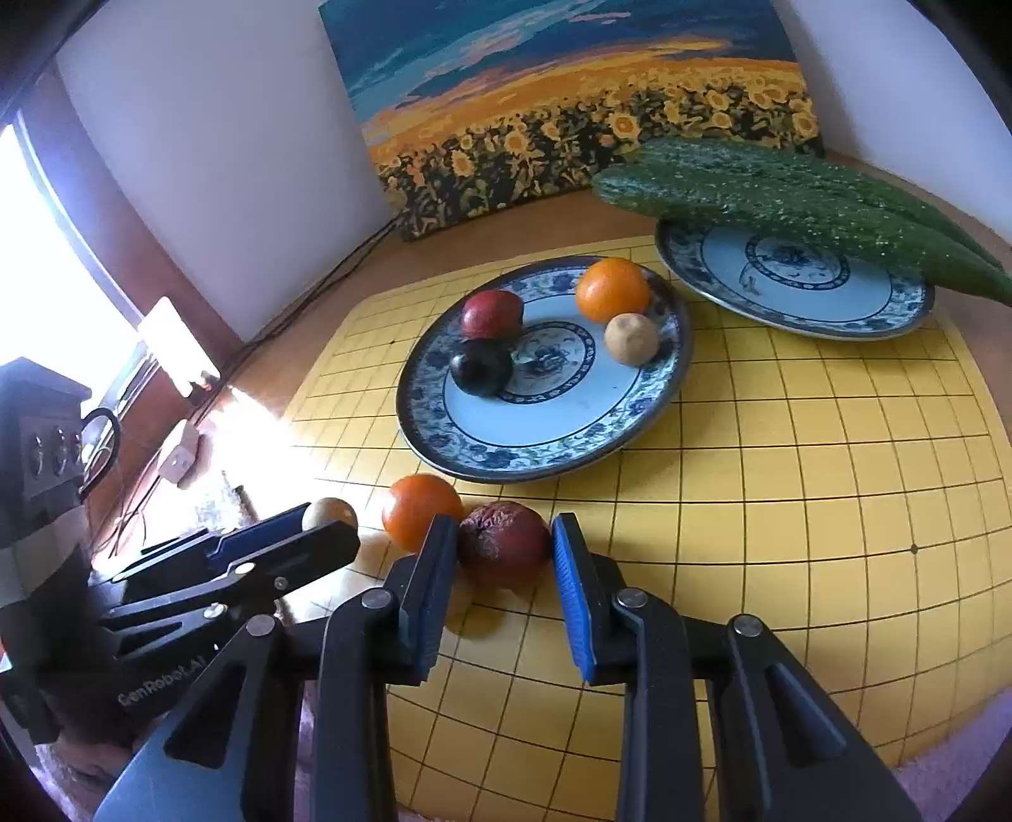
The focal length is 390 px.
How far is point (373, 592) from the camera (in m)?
0.079
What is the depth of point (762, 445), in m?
0.125
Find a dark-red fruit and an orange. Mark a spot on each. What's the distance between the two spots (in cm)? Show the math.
Dark-red fruit: pixel (493, 315), depth ≈ 18.9 cm
Orange: pixel (613, 286), depth ≈ 16.4 cm
Offset across the image ≈ 5.5 cm
Depth offset = 18.9 - 16.4 = 2.5 cm
Total distance = √(offset across the image² + depth offset²) = √(5.5² + 2.5²) = 6.0 cm
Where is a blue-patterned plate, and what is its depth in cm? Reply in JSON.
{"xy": [570, 403], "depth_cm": 16.8}
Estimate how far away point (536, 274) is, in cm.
22.9
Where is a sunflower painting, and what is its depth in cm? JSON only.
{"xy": [486, 107], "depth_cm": 30.4}
